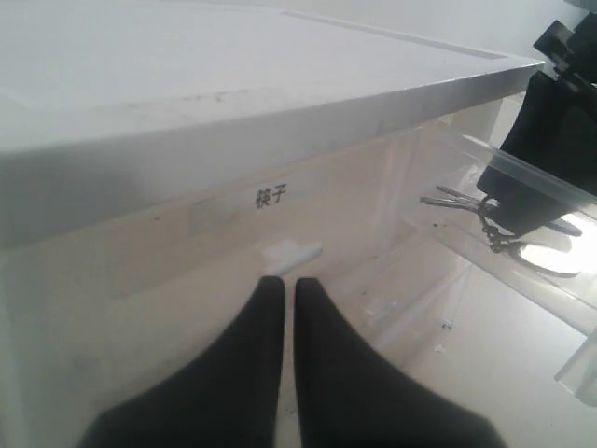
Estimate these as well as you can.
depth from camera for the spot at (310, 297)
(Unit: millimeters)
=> 102
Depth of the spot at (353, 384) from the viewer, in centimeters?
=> 6.8
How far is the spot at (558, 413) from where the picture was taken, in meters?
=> 0.345
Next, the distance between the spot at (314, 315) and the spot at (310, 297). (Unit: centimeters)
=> 1.0
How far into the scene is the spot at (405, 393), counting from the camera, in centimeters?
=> 6.5
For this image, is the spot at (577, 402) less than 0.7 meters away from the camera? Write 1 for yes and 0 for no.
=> 1
